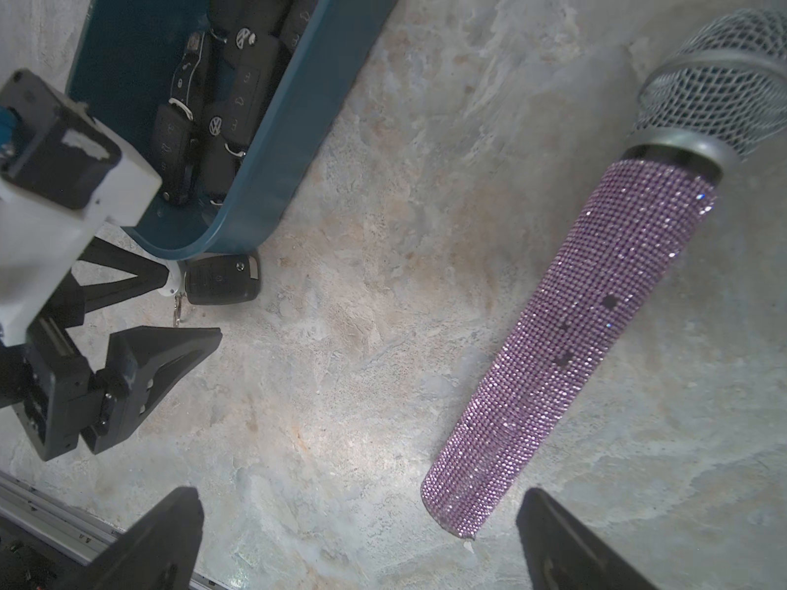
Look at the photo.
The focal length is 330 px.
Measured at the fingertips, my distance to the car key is 7.9 inches.
